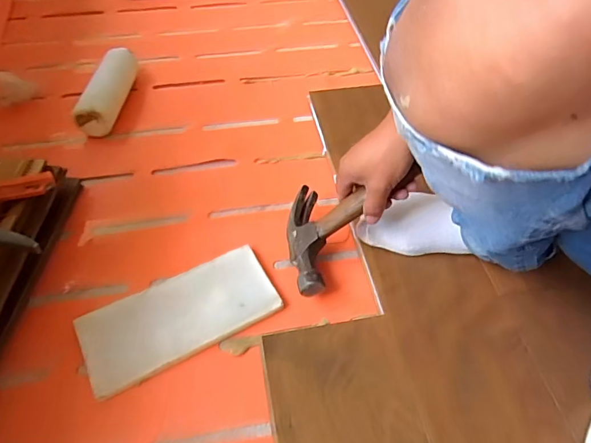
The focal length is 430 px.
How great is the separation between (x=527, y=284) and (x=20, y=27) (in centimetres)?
103.5

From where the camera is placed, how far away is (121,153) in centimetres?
69.0

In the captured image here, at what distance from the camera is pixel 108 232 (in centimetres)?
59.8

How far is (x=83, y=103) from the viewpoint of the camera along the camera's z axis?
0.68 metres

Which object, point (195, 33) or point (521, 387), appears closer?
point (521, 387)

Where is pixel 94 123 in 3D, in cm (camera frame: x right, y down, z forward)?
(-32.6, -15.9, 69.3)

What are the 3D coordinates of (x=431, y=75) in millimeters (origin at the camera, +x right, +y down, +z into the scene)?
(65, -70, 203)

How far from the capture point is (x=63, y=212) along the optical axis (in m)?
0.61

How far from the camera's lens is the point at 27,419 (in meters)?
0.45

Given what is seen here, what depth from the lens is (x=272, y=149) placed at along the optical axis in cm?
70.0

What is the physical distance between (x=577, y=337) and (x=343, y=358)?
289 millimetres

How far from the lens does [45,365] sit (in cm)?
48.4

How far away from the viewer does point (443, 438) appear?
441mm

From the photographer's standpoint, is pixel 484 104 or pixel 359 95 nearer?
pixel 484 104

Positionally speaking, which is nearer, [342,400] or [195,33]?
[342,400]

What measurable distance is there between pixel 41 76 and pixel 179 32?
282 mm

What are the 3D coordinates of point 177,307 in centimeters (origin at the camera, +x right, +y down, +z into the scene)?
(-14.2, 10.4, 51.5)

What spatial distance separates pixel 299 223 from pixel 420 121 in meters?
0.36

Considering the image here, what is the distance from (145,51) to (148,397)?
667mm

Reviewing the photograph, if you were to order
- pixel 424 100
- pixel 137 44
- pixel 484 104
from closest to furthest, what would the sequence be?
pixel 484 104 → pixel 424 100 → pixel 137 44

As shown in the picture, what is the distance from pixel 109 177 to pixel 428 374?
53.3cm

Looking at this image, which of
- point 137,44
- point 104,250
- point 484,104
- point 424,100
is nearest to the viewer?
point 484,104

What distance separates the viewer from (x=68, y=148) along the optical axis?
69.0cm
